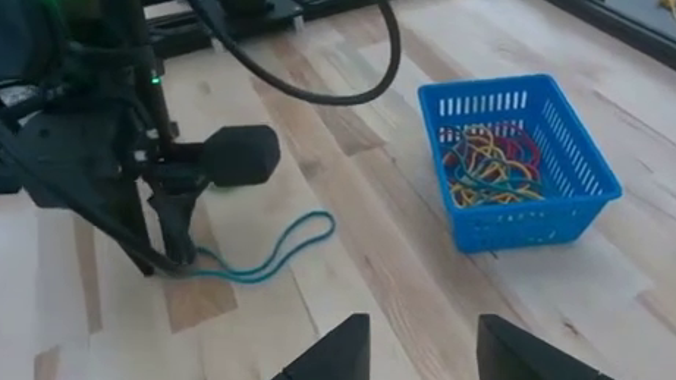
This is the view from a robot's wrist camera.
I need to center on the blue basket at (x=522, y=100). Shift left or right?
right
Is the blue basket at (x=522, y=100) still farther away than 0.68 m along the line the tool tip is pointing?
no
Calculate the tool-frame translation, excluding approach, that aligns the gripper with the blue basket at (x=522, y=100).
right 0.111 m / up 0.032 m
